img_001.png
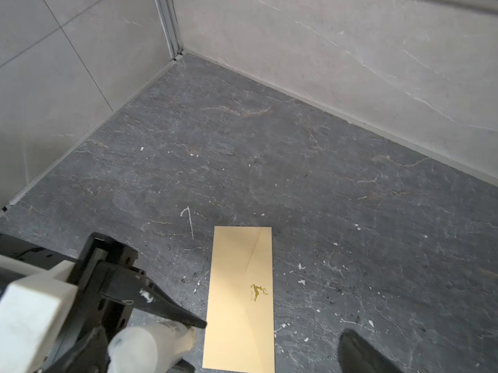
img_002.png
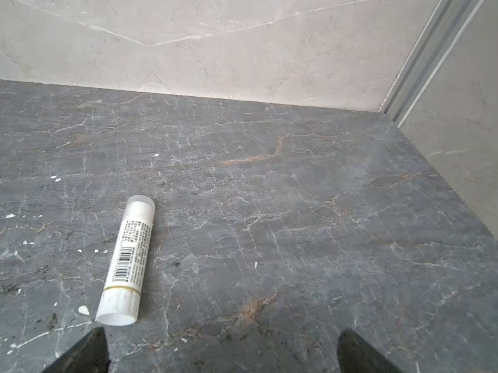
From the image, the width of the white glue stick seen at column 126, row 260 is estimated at 2.5 centimeters.
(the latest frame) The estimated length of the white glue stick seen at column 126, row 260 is 10.0 centimeters.
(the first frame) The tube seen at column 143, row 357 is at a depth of 10.6 centimeters.
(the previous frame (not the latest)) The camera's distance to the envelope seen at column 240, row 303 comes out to 38.9 centimeters.
